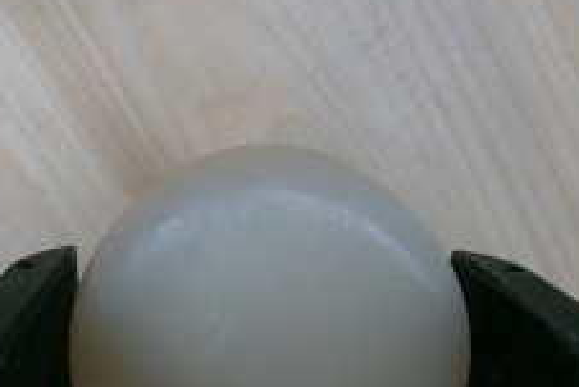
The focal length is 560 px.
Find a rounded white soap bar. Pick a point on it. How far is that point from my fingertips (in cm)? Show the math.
Where the fingertips would meet: pixel (258, 283), depth ≈ 11.2 cm
Rounded white soap bar: pixel (270, 321), depth ≈ 7.6 cm
Forward = object depth − fingertip depth = 7.6 − 11.2 = -3.6 cm
Right of the fingertips ≈ -0.1 cm
Down from the fingertips ≈ 0.3 cm
Distance = √(forward² + right² + down²) = √((-3.6)² + (-0.1)² + 0.3²) = 3.6 cm
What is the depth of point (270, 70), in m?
0.157
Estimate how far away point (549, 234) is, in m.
0.181
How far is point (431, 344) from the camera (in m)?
0.079
